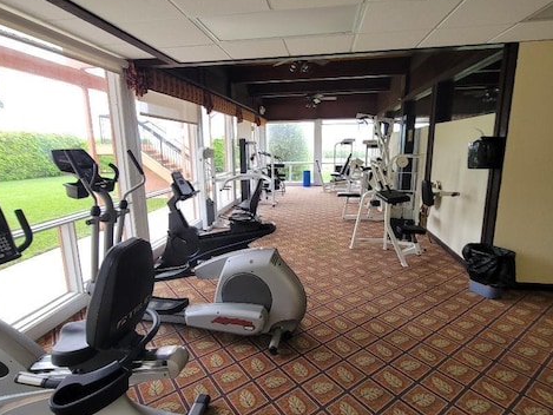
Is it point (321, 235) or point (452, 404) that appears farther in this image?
point (321, 235)

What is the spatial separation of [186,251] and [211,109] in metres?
2.75

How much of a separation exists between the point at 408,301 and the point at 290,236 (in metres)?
2.36

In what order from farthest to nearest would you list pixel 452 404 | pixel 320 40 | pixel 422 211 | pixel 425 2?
pixel 422 211 → pixel 320 40 → pixel 425 2 → pixel 452 404

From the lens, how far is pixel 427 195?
4.12 m

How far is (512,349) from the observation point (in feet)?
7.44

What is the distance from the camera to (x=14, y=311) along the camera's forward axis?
248 centimetres

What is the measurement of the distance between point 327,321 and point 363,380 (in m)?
0.69

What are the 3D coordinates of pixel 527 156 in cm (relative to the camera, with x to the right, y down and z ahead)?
(237, -48, 306)

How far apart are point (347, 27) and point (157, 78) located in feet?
7.12

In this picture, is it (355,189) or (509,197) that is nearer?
(509,197)

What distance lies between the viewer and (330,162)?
423 inches

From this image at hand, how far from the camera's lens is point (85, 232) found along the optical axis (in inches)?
125

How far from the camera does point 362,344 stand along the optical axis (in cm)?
232

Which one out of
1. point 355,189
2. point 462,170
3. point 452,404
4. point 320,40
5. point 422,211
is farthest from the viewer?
point 355,189

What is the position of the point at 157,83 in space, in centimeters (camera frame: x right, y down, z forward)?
(-137, -143, 364)

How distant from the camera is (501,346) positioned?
2.31 metres

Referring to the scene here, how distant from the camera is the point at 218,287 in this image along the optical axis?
94.9 inches

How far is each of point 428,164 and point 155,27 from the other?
4097 mm

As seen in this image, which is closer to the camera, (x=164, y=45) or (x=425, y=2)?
(x=425, y=2)

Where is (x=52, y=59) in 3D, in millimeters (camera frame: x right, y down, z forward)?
(-1899, -1253, 2664)

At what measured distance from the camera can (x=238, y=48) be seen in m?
3.08

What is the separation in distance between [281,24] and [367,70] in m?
3.53
